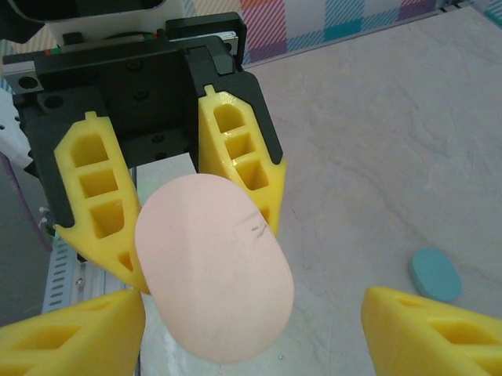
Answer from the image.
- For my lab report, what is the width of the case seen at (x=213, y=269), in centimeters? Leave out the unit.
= 4
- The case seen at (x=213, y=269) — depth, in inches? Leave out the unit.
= 3
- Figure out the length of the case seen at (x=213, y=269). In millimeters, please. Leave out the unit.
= 57
